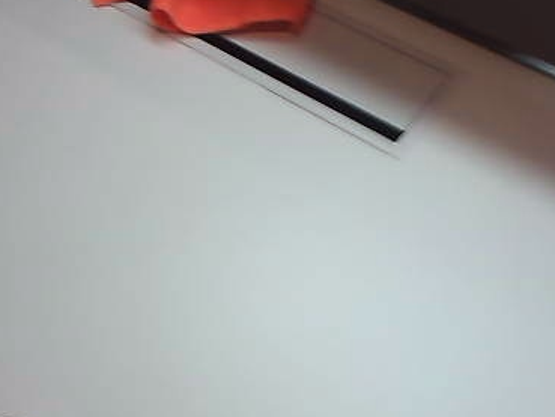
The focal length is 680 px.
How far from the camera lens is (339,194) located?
563 mm

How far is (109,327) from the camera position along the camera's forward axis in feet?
1.647

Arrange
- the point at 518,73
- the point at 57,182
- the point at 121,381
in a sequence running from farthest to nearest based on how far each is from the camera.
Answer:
the point at 518,73 > the point at 57,182 > the point at 121,381

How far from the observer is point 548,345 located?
1.587ft

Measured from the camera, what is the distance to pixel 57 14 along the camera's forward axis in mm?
696

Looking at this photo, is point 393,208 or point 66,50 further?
point 66,50

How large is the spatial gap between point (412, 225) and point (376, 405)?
15.3cm

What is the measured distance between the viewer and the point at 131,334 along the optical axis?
0.498 meters

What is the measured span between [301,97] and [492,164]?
0.177m

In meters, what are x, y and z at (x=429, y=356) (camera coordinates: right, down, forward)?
(0.109, 0.106, 0.482)

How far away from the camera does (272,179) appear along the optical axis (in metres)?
0.574

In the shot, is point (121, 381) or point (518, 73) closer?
point (121, 381)

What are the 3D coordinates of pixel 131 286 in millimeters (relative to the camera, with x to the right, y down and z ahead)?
(-112, 60, 521)

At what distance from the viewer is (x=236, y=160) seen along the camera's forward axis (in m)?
0.587

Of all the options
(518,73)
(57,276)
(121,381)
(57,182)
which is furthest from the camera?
(518,73)

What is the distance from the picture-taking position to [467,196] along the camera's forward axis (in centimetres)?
55.9

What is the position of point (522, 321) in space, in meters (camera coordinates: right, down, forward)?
(0.180, 0.083, 0.495)

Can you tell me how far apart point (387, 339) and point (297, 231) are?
0.115 meters

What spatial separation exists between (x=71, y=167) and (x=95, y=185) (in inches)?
1.19

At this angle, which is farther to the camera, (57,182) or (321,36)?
(321,36)

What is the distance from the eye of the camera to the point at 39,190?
575mm

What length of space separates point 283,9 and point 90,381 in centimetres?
38.0

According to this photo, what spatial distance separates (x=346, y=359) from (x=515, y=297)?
0.137 m
